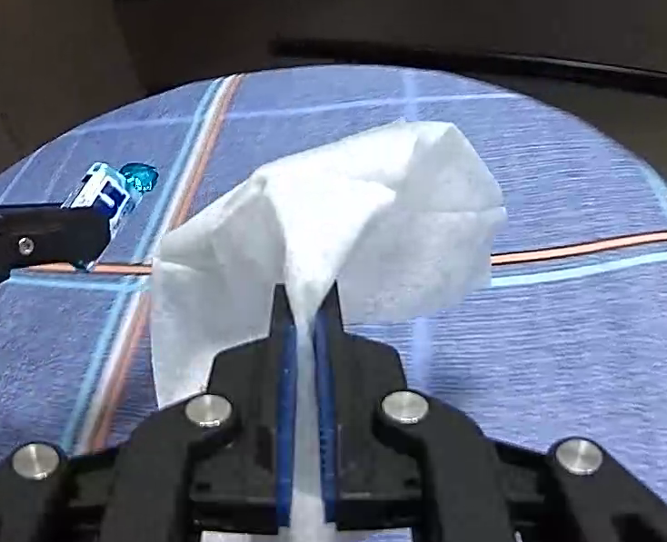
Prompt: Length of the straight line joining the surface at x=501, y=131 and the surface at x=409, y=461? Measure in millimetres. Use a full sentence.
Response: distance from the surface at x=501, y=131 to the surface at x=409, y=461 is roughly 309 mm

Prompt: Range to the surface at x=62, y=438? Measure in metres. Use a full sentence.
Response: From the lens, the surface at x=62, y=438 is about 0.243 m away.

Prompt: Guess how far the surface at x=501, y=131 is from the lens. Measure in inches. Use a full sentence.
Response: In this image, the depth of the surface at x=501, y=131 is roughly 13.7 in.

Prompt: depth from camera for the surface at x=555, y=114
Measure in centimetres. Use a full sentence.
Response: In camera coordinates, the surface at x=555, y=114 has a depth of 35.2 cm.

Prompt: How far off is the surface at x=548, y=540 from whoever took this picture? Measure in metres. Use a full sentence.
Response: Along the camera's viewing axis, the surface at x=548, y=540 is 0.073 m out.

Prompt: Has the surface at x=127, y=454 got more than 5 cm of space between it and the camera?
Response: yep

